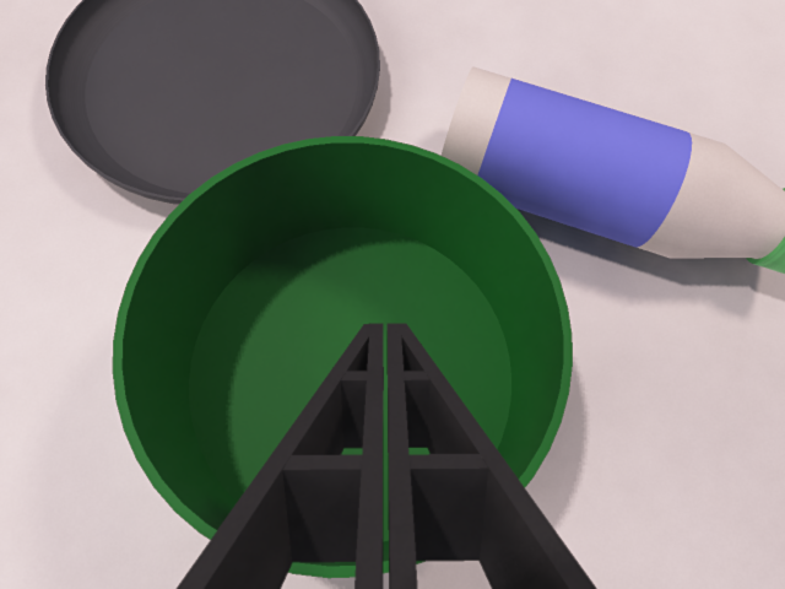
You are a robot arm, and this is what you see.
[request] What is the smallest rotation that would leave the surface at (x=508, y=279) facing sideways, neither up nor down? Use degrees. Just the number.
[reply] 1
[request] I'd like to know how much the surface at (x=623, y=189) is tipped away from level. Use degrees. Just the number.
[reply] 47
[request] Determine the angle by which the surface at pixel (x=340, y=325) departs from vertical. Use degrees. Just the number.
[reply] 90
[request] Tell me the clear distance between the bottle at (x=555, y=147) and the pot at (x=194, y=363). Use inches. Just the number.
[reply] 0.7
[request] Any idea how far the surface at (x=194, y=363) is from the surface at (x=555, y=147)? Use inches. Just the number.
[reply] 5.8
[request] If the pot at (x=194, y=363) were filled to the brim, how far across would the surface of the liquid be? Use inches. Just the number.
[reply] 4.6
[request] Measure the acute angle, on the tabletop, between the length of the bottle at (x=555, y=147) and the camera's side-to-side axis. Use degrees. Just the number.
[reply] 20
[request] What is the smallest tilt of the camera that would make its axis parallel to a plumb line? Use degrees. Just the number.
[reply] 21
